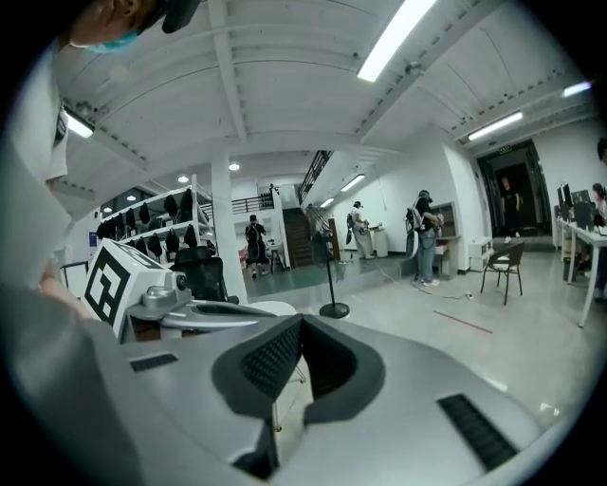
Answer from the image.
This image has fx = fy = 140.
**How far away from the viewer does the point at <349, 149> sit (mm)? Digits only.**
2338

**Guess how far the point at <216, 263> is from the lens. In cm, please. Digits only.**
122.5

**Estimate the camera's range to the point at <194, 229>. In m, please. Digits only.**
1.309

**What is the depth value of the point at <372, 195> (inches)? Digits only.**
152.2

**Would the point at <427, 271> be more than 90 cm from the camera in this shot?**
Yes.

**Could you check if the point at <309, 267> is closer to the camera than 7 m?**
Yes.

